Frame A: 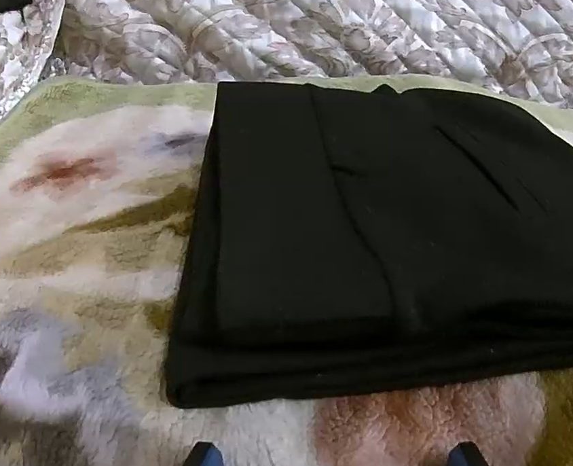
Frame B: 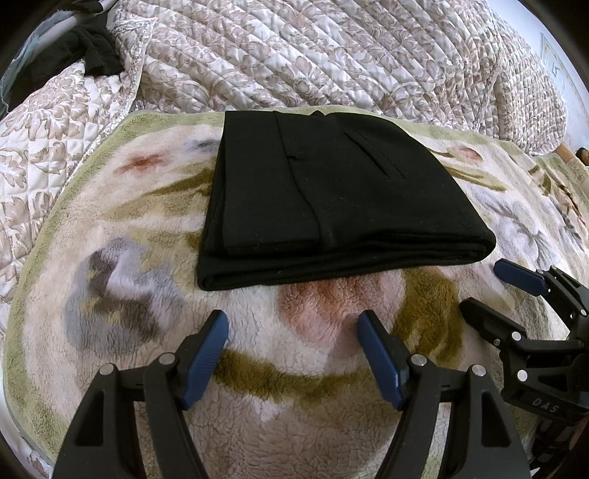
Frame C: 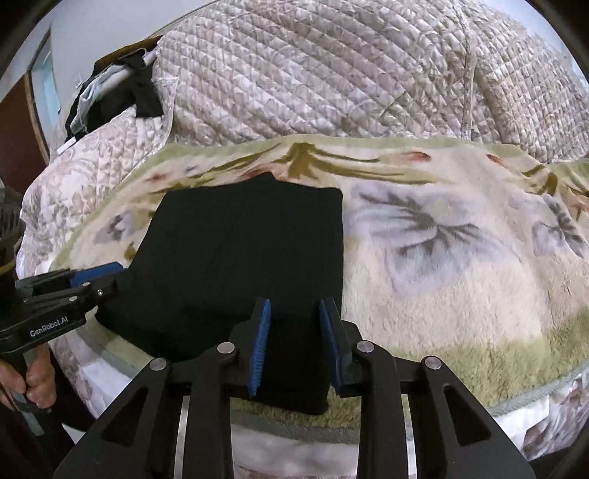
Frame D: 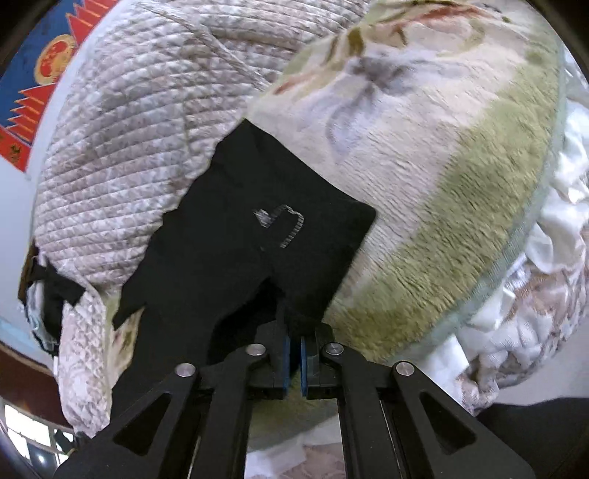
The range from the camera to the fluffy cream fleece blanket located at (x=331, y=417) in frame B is 0.083 m.
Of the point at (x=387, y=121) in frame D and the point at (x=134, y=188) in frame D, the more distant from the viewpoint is the point at (x=134, y=188) in frame D.
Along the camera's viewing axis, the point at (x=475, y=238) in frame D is 0.085 m out.
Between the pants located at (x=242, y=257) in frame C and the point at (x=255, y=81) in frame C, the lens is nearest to the pants located at (x=242, y=257) in frame C.
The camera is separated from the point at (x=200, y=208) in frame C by 0.206 m.
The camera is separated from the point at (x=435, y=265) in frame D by 0.099 m.
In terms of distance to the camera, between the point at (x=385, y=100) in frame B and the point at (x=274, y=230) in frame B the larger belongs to the point at (x=385, y=100) in frame B.
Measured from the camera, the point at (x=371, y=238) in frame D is 0.132 m away.
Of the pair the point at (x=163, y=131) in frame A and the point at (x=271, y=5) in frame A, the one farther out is the point at (x=271, y=5) in frame A.
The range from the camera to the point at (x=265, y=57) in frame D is 0.369 m.
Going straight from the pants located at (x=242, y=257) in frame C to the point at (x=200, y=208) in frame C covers 0.085 m.
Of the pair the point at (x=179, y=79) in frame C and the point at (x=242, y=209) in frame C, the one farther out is the point at (x=179, y=79) in frame C.
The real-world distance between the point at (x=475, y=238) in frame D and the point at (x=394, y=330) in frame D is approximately 0.062 m.
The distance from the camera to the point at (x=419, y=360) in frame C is 0.108 m.
